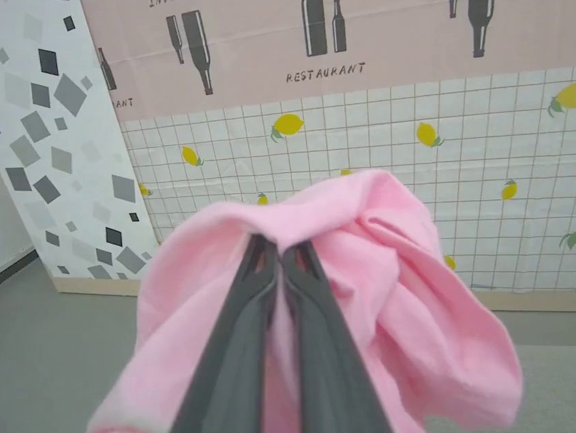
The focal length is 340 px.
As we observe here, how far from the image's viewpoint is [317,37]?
0.645 m

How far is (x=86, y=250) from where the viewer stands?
3.368 ft

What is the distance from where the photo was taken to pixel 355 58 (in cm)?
65.1

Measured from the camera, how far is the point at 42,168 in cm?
90.2

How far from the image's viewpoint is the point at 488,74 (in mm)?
625

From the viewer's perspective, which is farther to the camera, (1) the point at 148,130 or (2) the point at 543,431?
(1) the point at 148,130

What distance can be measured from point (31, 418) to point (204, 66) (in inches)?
36.06

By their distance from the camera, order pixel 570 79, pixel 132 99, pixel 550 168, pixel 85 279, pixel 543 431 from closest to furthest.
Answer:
pixel 543 431 → pixel 570 79 → pixel 550 168 → pixel 132 99 → pixel 85 279

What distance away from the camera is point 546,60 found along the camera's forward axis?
599 mm

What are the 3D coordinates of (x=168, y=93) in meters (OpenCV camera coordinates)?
(-0.275, -0.282, 0.744)

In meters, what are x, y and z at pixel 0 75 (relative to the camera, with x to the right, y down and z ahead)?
(-0.744, -0.365, 0.791)

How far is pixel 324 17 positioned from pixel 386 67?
0.151m

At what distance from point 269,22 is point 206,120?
247mm

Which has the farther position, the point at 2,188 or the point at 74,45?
the point at 2,188

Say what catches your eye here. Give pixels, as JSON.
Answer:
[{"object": "garment", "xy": [417, 301]}]

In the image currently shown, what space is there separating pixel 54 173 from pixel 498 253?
3.804 feet

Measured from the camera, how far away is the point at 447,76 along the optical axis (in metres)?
0.639

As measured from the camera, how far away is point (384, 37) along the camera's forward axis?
62.8cm
